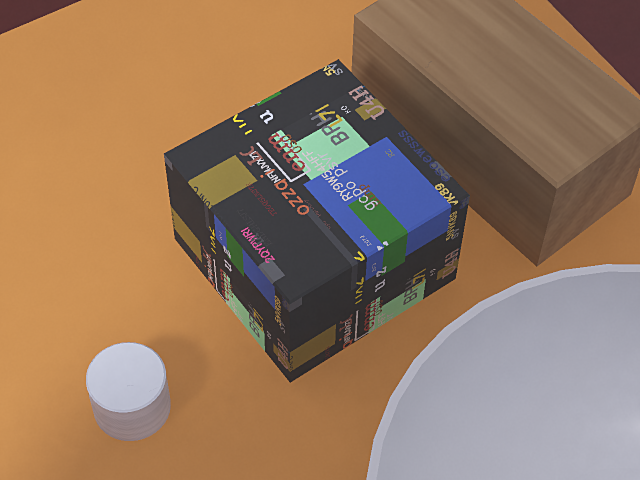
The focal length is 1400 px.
Give me the range from the camera to the block located at (x=504, y=113). Report lengths in m. Round it.
Answer: roughly 0.51 m
Not the pixel distance, the real one: how far is the box located at (x=315, y=217) from the cylinder located at (x=128, y=391) (m)? Round it.
Answer: roughly 0.09 m
What distance separates the block located at (x=504, y=113) from the spot at (x=497, y=388) (m)? Round it.
Answer: roughly 0.10 m
